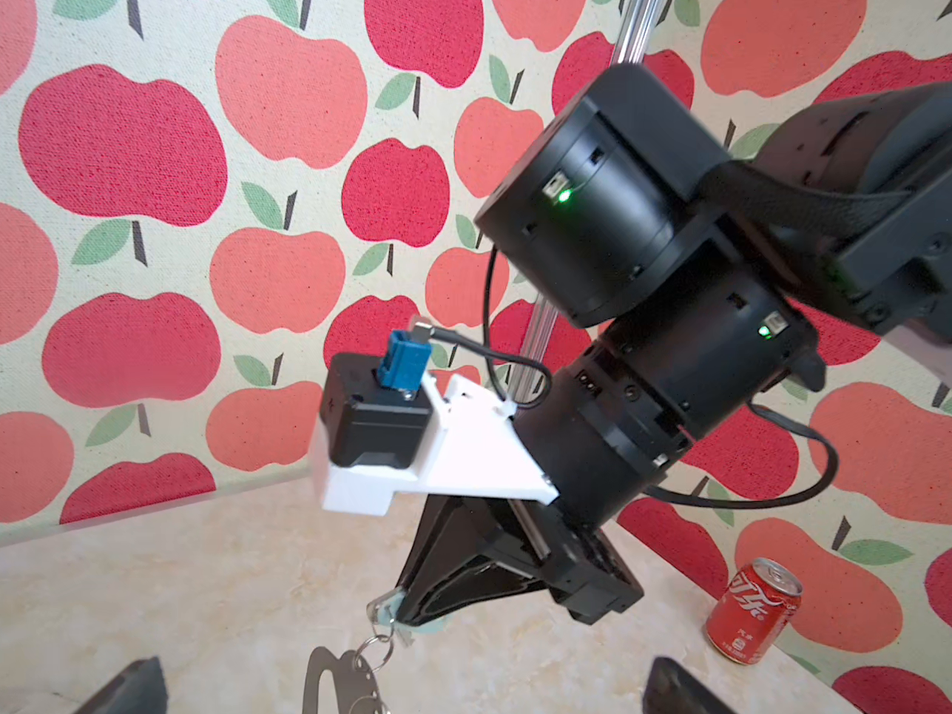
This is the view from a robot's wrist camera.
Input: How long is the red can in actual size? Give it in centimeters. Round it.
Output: Best guess, 13 cm.
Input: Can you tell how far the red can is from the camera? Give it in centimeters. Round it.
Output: Looks like 59 cm.
